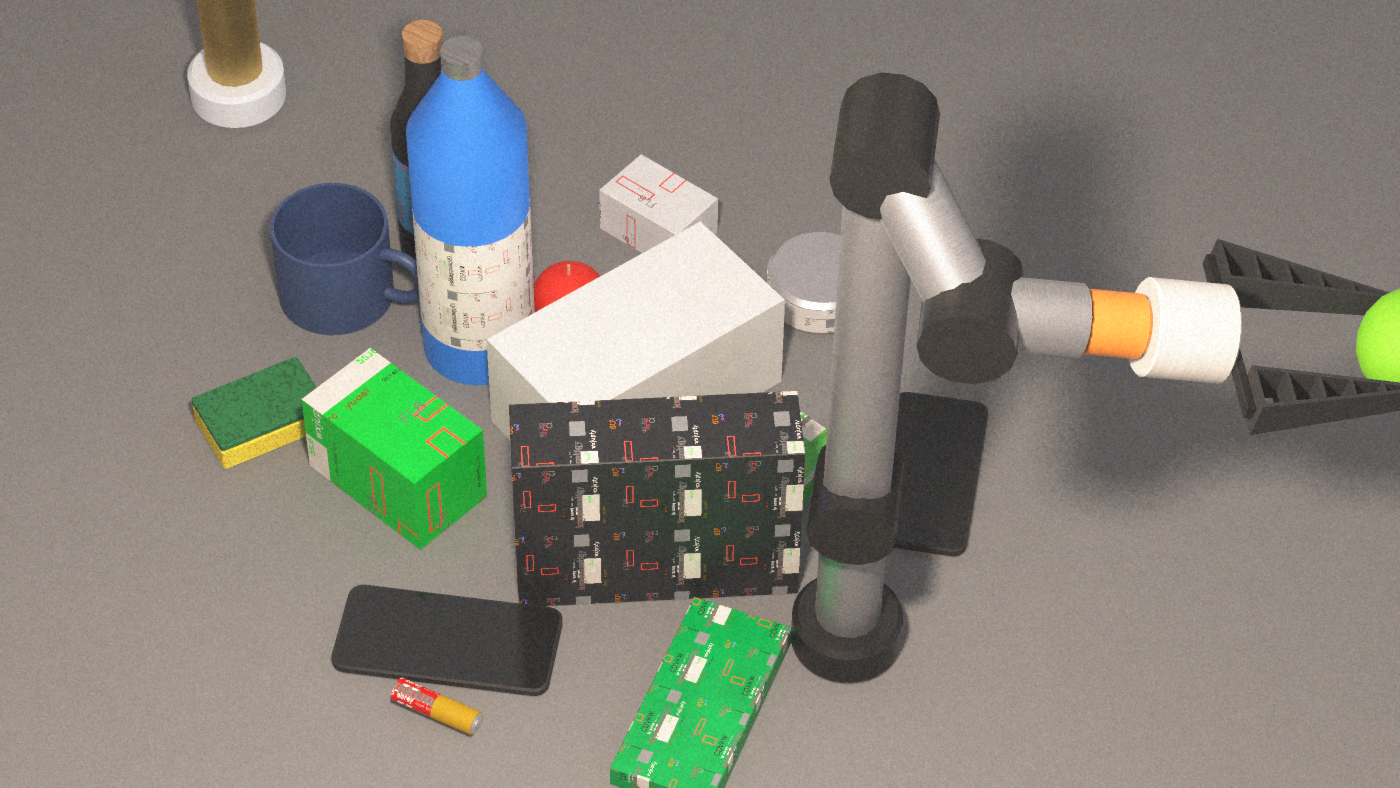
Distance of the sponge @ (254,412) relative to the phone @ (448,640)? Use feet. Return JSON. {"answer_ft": 0.8}
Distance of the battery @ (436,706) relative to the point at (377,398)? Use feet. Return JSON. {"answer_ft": 0.8}
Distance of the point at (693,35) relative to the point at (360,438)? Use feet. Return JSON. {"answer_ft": 1.9}
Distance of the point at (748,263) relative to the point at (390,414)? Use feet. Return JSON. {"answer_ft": 1.2}
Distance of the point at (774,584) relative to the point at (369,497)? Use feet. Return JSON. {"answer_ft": 1.0}
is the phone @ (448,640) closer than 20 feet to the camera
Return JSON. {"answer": true}
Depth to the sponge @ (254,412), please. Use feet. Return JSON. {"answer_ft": 8.0}
